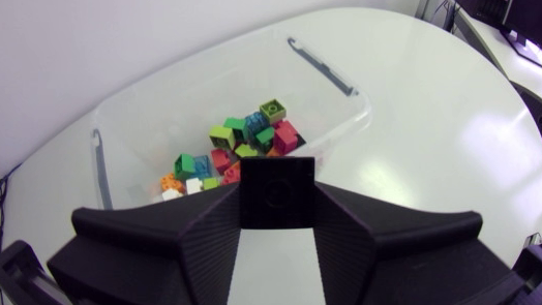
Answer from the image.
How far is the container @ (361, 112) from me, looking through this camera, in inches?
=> about 8 inches
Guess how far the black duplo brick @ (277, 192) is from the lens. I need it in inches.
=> about 4 inches
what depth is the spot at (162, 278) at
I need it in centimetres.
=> about 4 centimetres
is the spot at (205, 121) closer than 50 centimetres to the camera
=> yes
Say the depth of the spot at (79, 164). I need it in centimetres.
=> about 39 centimetres
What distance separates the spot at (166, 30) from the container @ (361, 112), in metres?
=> about 0.49 metres
